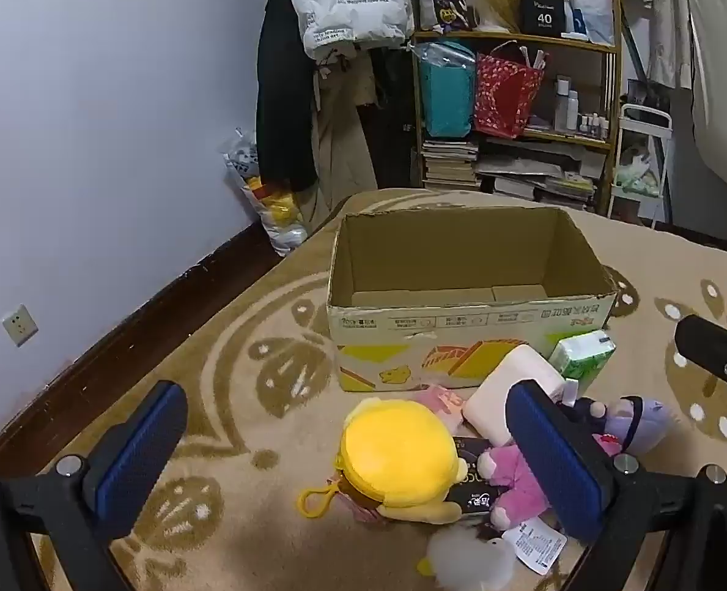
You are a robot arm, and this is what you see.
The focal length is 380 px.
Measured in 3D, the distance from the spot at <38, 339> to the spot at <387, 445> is one hundred five centimetres.
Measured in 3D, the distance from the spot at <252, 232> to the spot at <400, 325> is one hundred twenty-seven centimetres.
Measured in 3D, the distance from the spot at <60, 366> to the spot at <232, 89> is one hundred eight centimetres.
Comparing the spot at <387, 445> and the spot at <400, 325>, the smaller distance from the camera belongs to the spot at <387, 445>.
